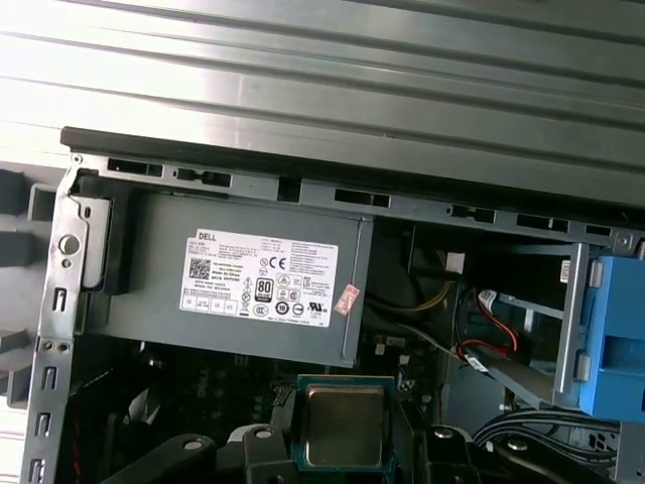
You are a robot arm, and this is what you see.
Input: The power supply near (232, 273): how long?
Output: Roughly 11.7 cm
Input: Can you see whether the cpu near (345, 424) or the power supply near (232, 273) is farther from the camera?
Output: The power supply
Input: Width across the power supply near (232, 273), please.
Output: Roughly 7.6 cm
